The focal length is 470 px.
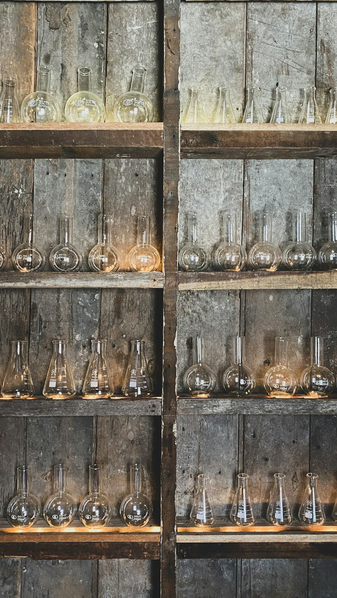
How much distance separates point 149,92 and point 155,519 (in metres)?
1.57

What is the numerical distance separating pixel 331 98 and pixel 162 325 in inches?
40.6

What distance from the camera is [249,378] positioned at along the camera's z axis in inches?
65.6

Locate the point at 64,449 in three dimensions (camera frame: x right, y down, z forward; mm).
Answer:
(-388, 563, 1776)

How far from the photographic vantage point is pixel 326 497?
1.78 metres

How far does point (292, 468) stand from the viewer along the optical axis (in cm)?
179

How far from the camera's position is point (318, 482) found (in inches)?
70.1

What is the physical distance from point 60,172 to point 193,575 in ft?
5.23

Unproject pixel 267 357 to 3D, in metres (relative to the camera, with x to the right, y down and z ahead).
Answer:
(0.37, 0.22, 1.79)

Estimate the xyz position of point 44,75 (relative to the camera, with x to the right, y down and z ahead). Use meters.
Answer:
(-0.45, -0.80, 1.69)

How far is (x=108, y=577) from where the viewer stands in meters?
1.78

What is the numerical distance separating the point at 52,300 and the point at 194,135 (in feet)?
2.60

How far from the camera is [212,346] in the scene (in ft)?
5.87

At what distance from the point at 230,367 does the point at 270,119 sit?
0.95 metres

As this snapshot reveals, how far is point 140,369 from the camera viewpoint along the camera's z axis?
168 centimetres

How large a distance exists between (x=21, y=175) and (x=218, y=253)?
801 millimetres

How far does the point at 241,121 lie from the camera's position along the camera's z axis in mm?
1781

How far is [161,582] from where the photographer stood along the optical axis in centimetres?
155
